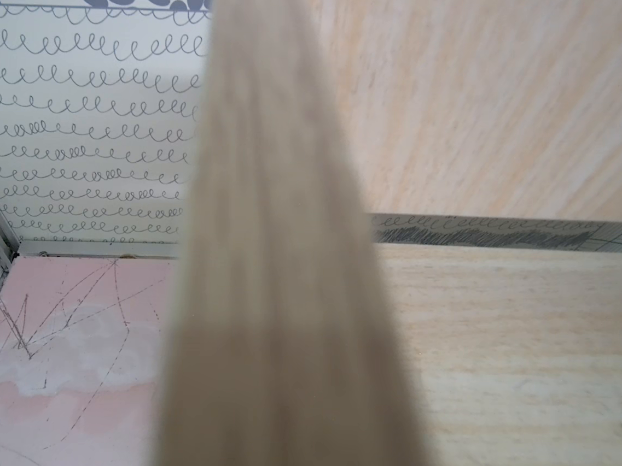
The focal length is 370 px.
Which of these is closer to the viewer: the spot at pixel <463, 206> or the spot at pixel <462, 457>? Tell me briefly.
The spot at pixel <462, 457>, it seems.
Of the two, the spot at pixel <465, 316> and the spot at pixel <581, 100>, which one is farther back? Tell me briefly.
That's the spot at pixel <465, 316>.
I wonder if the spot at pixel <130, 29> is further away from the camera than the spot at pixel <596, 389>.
Yes
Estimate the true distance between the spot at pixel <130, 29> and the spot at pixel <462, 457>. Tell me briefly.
Estimated: 0.353 m.
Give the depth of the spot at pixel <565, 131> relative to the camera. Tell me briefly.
Roughly 0.128 m from the viewpoint.
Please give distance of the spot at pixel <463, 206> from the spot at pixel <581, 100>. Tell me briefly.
Roughly 0.039 m in a straight line.
